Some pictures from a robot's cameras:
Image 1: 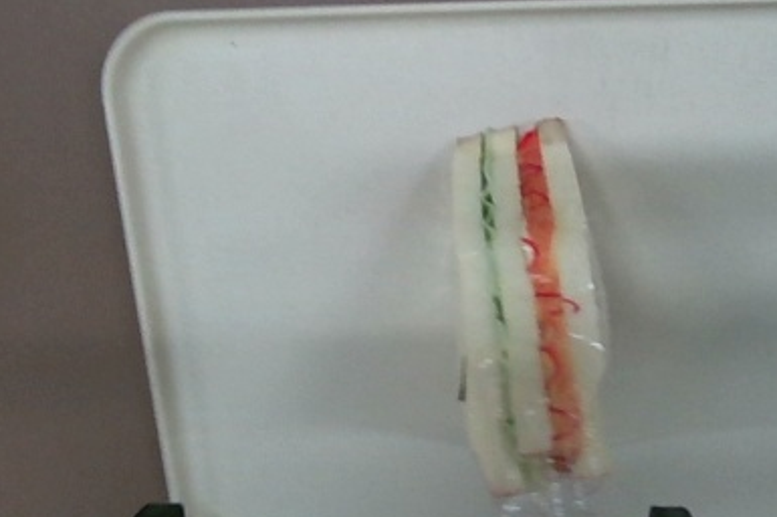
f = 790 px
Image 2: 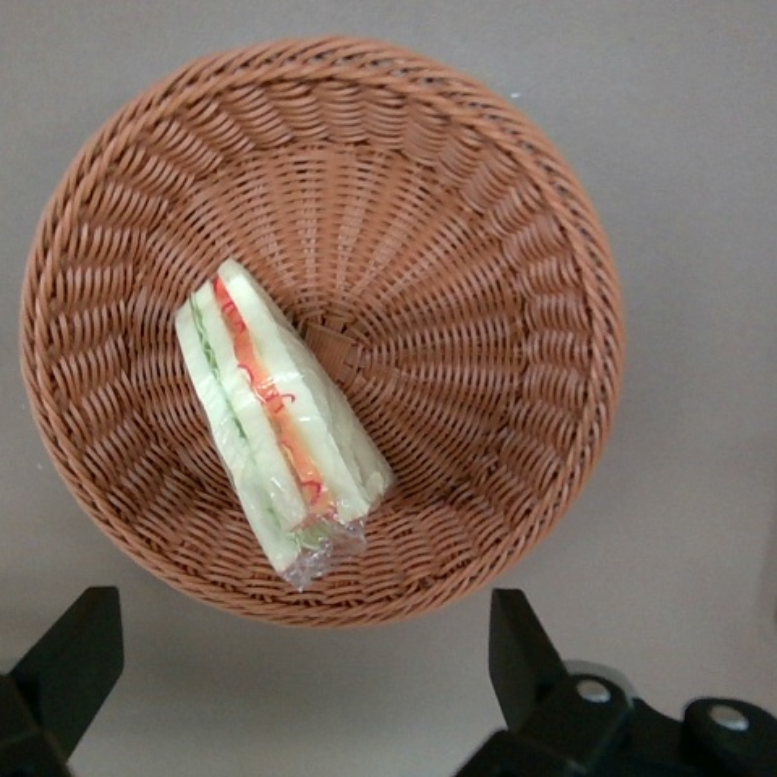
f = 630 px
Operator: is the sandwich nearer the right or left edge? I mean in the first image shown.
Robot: right
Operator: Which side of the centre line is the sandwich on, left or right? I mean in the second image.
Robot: left
